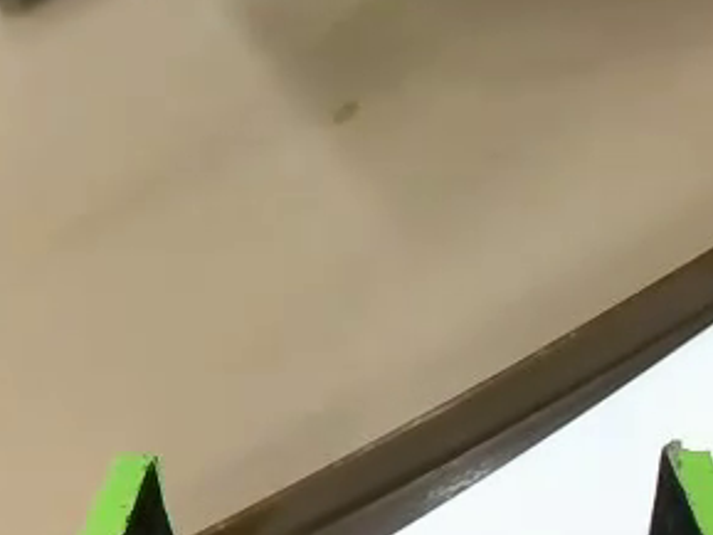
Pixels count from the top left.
Straight-line distance, pixel <590, 348> to pixel <319, 361>?
A) 13 centimeters B) 19 centimeters

A) 13 centimeters

Which is the more distant of pixel <260, 109> and pixel <186, 484>?
A) pixel <186, 484> B) pixel <260, 109>

B) pixel <260, 109>

Pixel <48, 452> is how far from the camera?
A) 23 centimeters B) 44 centimeters

B) 44 centimeters

distance pixel <48, 452> and pixel <149, 294>
A) 10 centimeters B) 6 centimeters

A) 10 centimeters

Tell me the distance between the camera and pixel <319, 361>.
A) 19 centimeters B) 28 centimeters C) 13 centimeters D) 42 centimeters

D) 42 centimeters

How far is pixel <139, 422> from me, looking through this camera?
A) 71 centimeters B) 26 centimeters C) 43 centimeters

C) 43 centimeters

